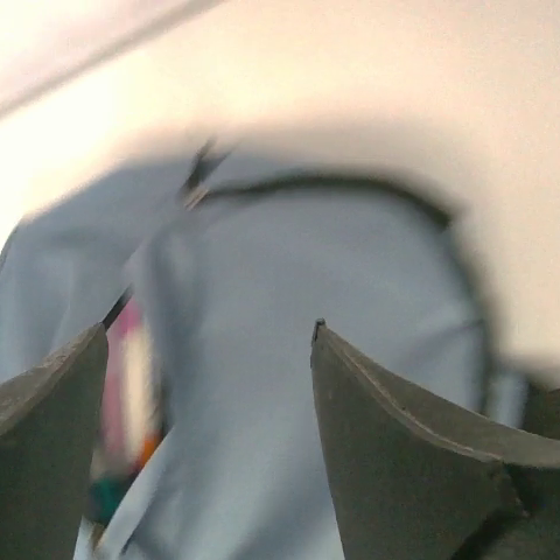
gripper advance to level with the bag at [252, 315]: 10.4 centimetres.
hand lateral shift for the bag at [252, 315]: 2.6 centimetres to the right.
